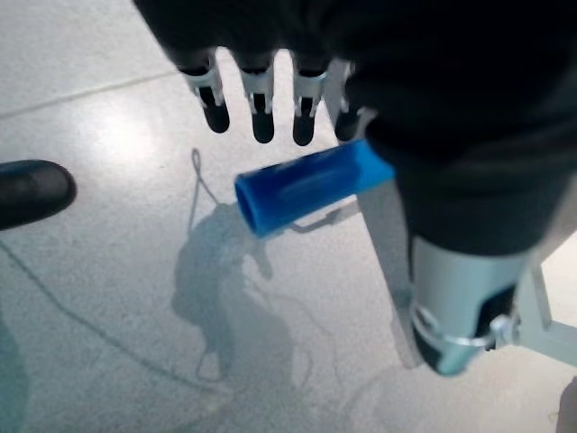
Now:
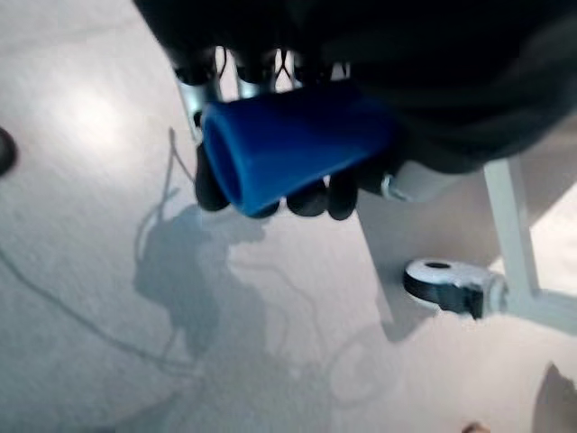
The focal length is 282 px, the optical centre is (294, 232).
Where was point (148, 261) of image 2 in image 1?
[181, 281]
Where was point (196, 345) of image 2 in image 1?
[222, 359]
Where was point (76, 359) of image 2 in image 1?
[117, 370]
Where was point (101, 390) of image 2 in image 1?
[138, 398]
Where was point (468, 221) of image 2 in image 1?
hidden
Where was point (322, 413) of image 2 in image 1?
out of view
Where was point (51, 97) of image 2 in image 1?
[104, 140]
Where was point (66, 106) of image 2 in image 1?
[116, 148]
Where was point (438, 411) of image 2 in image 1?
out of view
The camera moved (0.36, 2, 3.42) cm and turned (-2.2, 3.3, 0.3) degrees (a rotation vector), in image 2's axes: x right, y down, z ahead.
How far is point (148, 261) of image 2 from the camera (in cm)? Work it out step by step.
In image 1: (181, 281)
Lens distortion: small
Corrected for the turn = (181, 281) rotated by (2.2, -3.3, -0.3) degrees = (163, 272)
Parallax in x = 163 − 148 = 15 px
Pixels from centre = 163 − 294 = -131 px
Depth = (focal length × move right − pixels from centre × move ahead) / parallax = (282 × 0.36 − (-131) × 3.42) / 15 = (101.52 − (-448.02)) / 15 = 549.54 / 15 = 36.6 cm
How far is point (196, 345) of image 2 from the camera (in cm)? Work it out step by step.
In image 1: (222, 359)
Lens distortion: small
Corrected for the turn = (222, 359) rotated by (2.2, -3.3, -0.3) degrees = (206, 349)
Parallax in x = 206 − 196 = 10 px
Pixels from centre = 206 − 294 = -88 px
Depth = (focal length × move right − pixels from centre × move ahead) / parallax = (282 × 0.36 − (-88) × 3.42) / 10 = (101.52 − (-300.96)) / 10 = 402.48 / 10 = 40.2 cm
